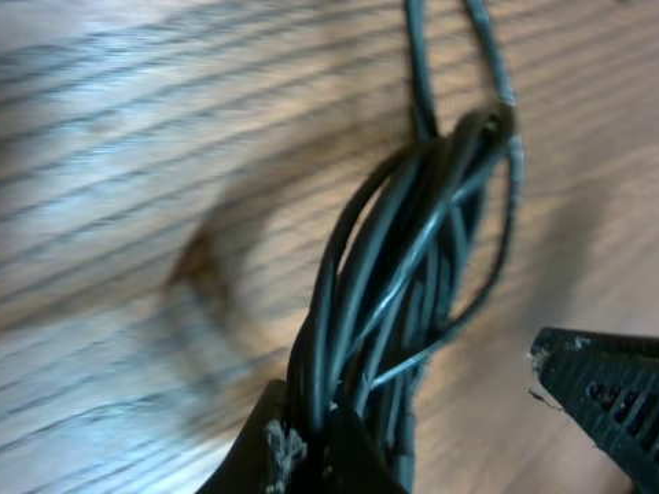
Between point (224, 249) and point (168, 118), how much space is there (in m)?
0.035

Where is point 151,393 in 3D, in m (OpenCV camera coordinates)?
(-0.046, 0.038, 0.113)

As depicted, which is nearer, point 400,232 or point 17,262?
point 17,262

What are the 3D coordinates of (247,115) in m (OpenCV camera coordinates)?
(-0.021, -0.033, 0.111)

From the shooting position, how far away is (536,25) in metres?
0.174

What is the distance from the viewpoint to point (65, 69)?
85 mm

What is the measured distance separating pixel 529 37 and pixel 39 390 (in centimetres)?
19.7

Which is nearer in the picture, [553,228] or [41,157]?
[41,157]

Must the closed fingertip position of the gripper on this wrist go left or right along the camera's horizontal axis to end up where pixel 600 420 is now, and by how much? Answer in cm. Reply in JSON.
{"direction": "right", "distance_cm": 9.6}

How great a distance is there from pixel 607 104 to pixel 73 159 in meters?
0.241

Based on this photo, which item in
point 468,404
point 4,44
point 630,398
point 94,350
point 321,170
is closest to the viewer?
point 4,44

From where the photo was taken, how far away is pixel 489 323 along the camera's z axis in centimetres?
20.9

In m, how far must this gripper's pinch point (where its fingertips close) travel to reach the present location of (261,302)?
0.040

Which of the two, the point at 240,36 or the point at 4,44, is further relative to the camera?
the point at 240,36

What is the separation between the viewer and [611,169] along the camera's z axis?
0.814 ft

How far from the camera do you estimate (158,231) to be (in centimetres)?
10.5

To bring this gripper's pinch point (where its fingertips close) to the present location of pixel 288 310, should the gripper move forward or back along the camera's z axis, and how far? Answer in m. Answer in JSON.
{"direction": "forward", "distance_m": 0.039}

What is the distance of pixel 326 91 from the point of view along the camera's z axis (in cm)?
12.4

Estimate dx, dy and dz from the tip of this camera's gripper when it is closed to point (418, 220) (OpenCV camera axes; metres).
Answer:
(0.025, -0.040, 0.013)

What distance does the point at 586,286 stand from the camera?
0.267 meters

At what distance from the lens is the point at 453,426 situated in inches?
8.34

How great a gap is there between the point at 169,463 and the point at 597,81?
23.9 centimetres

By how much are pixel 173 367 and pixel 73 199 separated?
0.163ft

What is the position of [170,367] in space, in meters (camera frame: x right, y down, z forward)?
(-0.042, 0.031, 0.115)

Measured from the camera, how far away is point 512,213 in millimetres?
197

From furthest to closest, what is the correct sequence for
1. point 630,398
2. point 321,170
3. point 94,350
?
point 630,398 > point 321,170 > point 94,350
